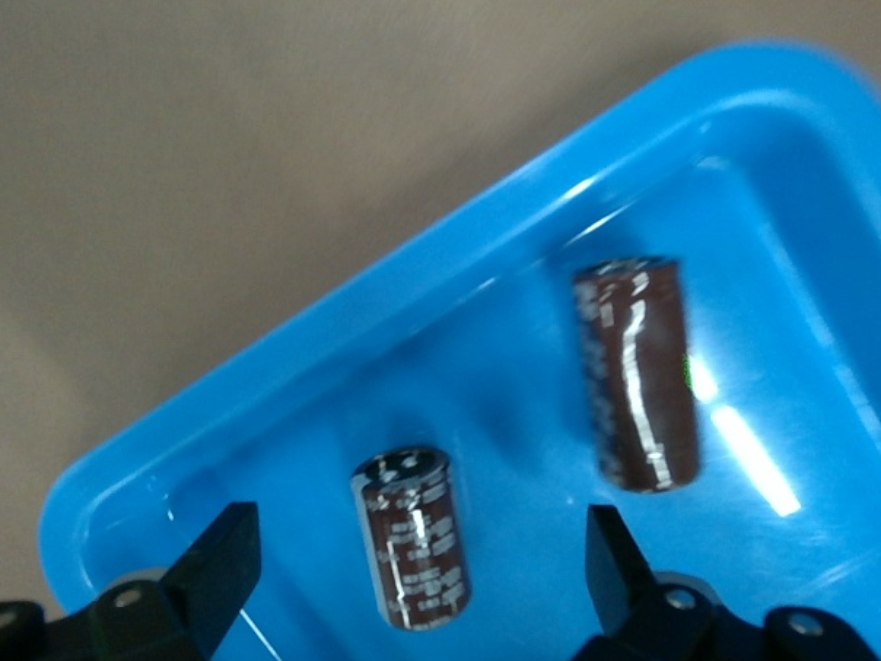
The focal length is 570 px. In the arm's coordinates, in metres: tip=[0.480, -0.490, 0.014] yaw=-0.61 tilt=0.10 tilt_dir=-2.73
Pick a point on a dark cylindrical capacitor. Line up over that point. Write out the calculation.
Dark cylindrical capacitor: at (403, 489)
Going straight down, the gripper lands at: (422, 535)
Error right in the picture ≈ -0.004 m
Error up in the picture ≈ 0.017 m
Picture right, in the arm's axes = (cos(yaw), sin(yaw)) = (cos(-0.61), sin(-0.61)) = (0.820, -0.573)
Picture up, in the arm's axes = (-sin(yaw), cos(yaw)) = (0.573, 0.820)
Move = error right × picture right + error up × picture up = -0.004 × (0.820, -0.573) + 0.017 × (0.573, 0.820) = (0.006, 0.016) m
Target = tip + move = (0.480, -0.490) + (0.006, 0.016) = (0.486, -0.474) m
Distance to move = √(0.006² + 0.016²) = 0.017 m
Lined up before moving (within 0.02 m)? 0.017 < 0.02, so yes
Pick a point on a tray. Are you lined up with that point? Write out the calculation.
Tray: at (756, 165)
Going straight down, the gripper lands at: (422, 535)
Error right in the picture ≈ 0.093 m
Error up in the picture ≈ 0.103 m
Picture right, in the arm's axes = (cos(yaw), sin(yaw)) = (cos(-0.61), sin(-0.61)) = (0.820, -0.573)
Picture up, in the arm's axes = (-sin(yaw), cos(yaw)) = (0.573, 0.820)
Move = error right × picture right + error up × picture up = 0.093 × (0.820, -0.573) + 0.103 × (0.573, 0.820) = (0.135, 0.031) m
Target = tip + move = (0.480, -0.490) + (0.135, 0.031) = (0.615, -0.459) m
Distance to move = √(0.135² + 0.031²) = 0.139 m
Lined up (within 0.02 m)? 0.139 ≥ 0.02, so no
